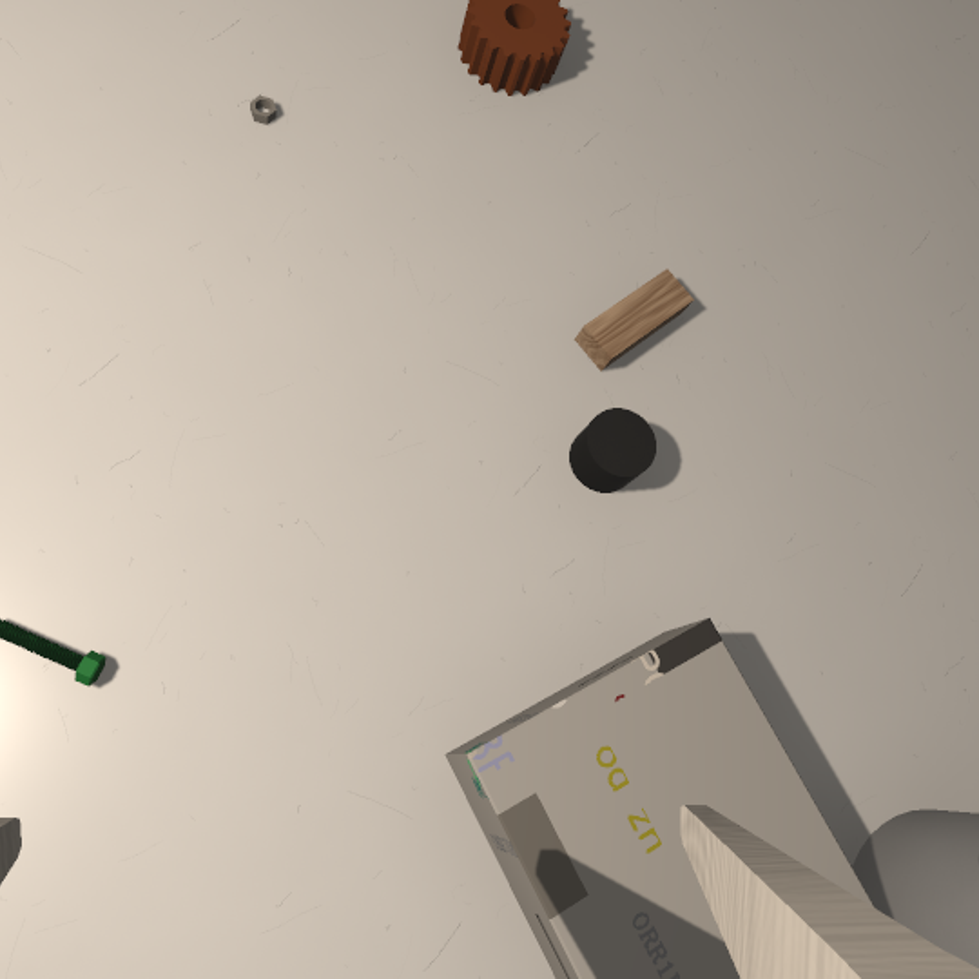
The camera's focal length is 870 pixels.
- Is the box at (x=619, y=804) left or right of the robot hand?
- right
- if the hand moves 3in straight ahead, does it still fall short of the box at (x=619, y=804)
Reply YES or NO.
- YES
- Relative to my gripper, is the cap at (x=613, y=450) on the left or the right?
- right
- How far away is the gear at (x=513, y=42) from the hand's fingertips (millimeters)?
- 352mm
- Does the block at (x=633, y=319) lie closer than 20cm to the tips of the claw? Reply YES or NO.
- NO
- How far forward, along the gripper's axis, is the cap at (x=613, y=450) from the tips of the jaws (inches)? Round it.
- 8in
